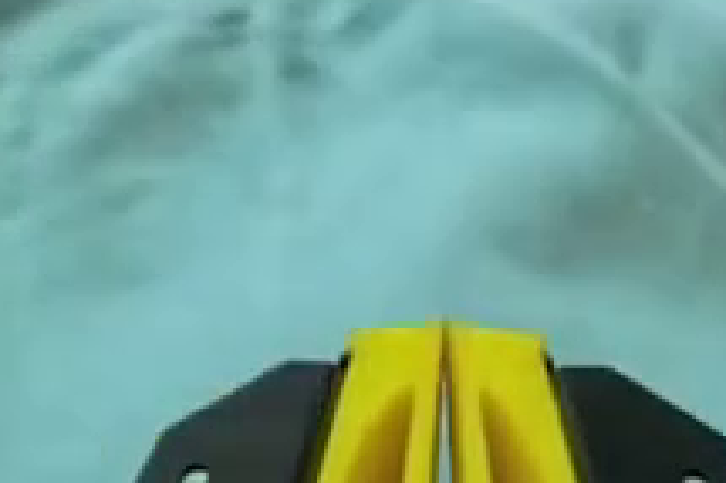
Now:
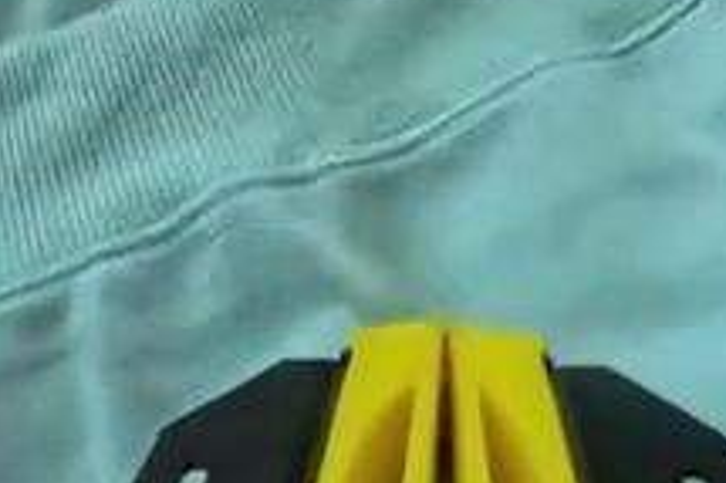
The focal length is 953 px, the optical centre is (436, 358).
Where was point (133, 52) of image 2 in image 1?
out of view
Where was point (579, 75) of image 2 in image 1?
out of view
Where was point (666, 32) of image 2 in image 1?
out of view
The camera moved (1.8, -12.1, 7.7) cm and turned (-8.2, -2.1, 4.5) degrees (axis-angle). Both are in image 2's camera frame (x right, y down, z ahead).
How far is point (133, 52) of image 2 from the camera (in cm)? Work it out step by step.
In image 1: out of view, so can't triangulate
Depth by eye ≈ 19.5 cm
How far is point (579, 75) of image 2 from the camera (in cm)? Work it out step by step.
In image 1: out of view, so can't triangulate
Depth by eye ≈ 19.7 cm
